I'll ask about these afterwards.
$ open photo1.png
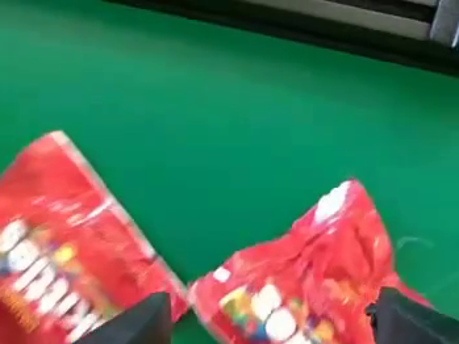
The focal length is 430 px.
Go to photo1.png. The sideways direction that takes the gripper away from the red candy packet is right.
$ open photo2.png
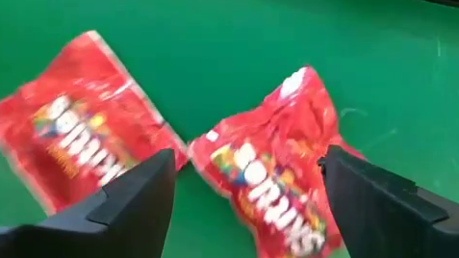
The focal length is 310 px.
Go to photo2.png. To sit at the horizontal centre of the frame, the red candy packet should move right.
